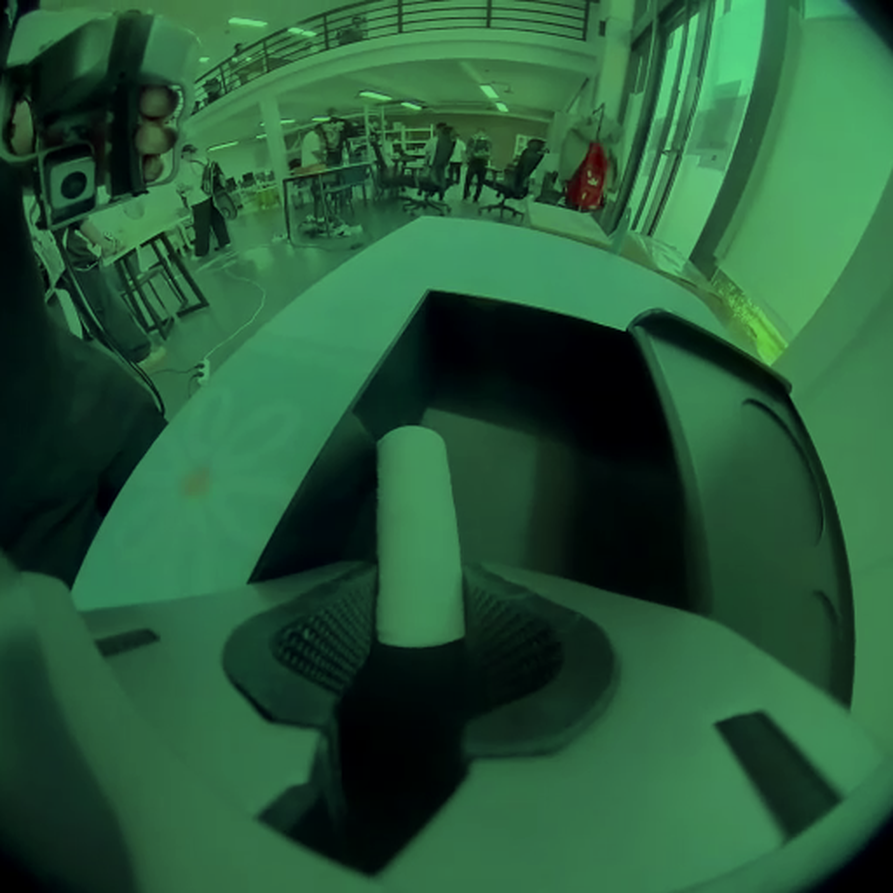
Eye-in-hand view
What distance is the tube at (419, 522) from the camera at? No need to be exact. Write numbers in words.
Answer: Four inches.
